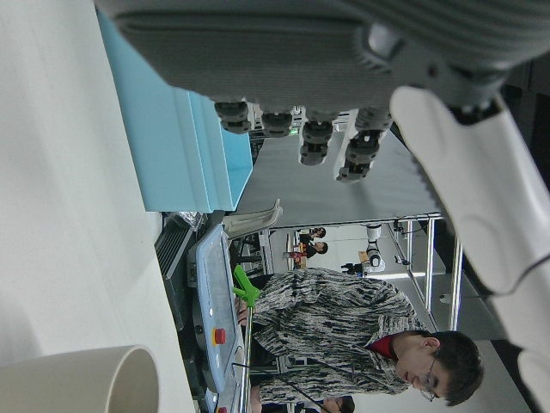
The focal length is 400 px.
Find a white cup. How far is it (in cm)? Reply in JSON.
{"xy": [112, 379], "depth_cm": 23.4}
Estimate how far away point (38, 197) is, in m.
0.334
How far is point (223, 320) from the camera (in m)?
0.853
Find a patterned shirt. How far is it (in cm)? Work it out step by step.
Pixel: (321, 314)
Opposite edges: (335, 271), (344, 394)
Size in pixels = √((344 − 335)² + (394 − 271)²) = 123 px
Actual size ≈ 47.5 cm
Distance from the camera = focal length × actual size ÷ size in pixels = 400 × 47.5 ÷ 123 = 154.5 cm
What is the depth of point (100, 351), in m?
0.262
